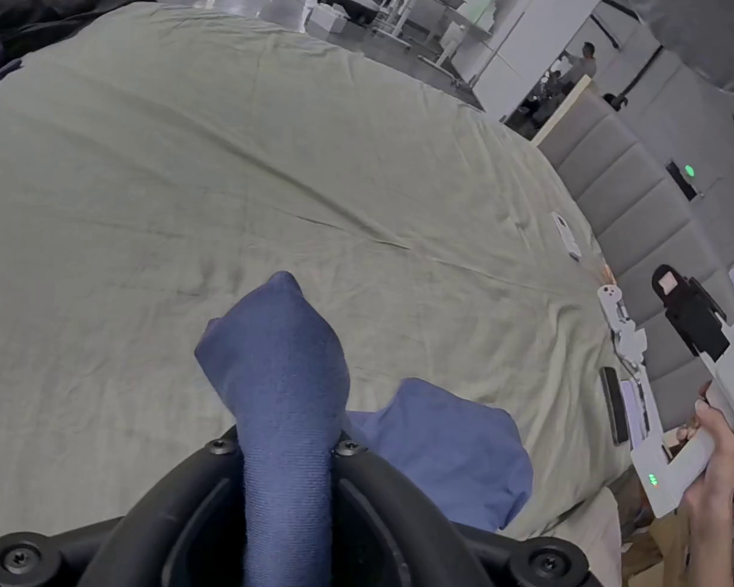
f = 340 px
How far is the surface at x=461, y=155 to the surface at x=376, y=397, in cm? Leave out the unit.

62.5

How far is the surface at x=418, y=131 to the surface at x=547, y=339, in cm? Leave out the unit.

49.2

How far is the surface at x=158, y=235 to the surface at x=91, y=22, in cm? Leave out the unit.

67.5

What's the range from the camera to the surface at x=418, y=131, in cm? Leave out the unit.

69.2

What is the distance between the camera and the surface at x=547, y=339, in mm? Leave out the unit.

538

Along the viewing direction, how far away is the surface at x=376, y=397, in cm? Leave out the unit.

31.7

